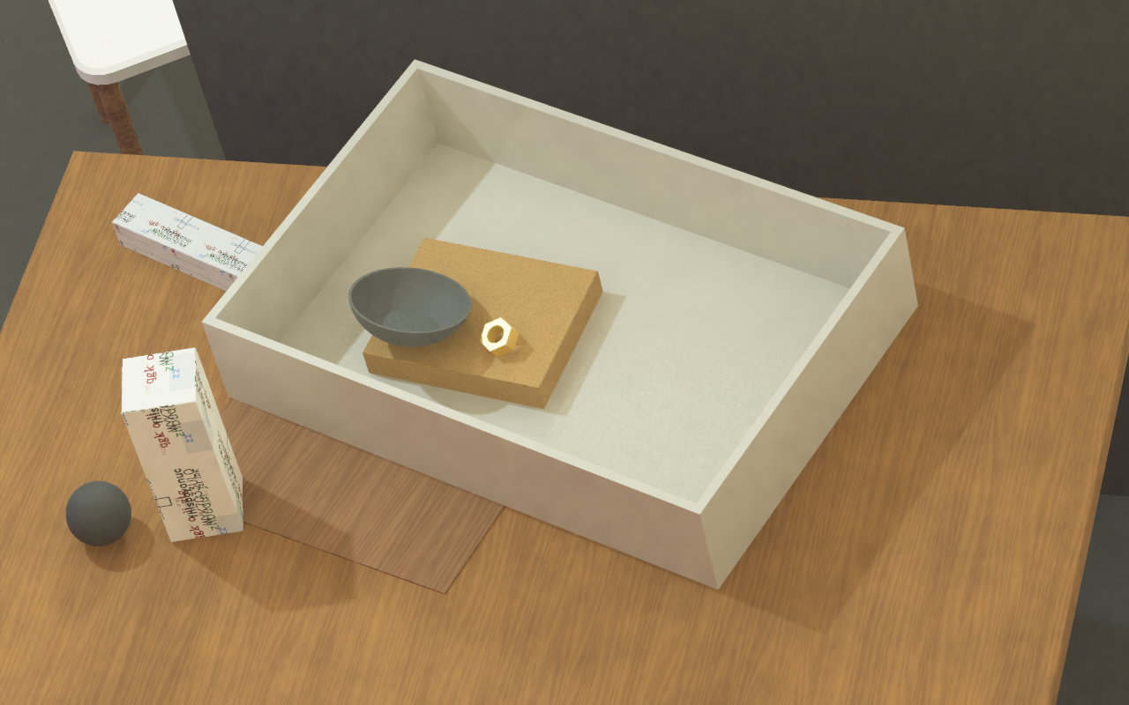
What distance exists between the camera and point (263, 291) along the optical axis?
471.4cm

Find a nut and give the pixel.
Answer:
[492, 334]

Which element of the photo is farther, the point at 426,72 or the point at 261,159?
the point at 261,159

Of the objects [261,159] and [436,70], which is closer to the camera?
[436,70]

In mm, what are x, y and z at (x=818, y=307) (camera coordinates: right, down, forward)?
(260, -46, 4676)

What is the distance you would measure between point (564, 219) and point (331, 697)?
636 millimetres

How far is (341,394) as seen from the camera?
15.089ft

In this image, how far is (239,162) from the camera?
195.35 inches

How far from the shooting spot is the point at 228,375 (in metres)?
4.706

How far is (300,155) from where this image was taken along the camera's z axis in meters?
5.464

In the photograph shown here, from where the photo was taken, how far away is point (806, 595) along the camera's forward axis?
14.585 feet

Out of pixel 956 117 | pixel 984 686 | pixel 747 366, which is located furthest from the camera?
pixel 956 117

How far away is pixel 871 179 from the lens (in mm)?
5253

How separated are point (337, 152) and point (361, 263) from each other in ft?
2.085

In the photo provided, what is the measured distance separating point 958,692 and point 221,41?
143.7cm

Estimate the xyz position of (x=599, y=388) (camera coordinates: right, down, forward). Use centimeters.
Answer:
(3.6, 3.6, 465.7)

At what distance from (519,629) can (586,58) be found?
95.0 cm

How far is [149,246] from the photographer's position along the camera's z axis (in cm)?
487.1
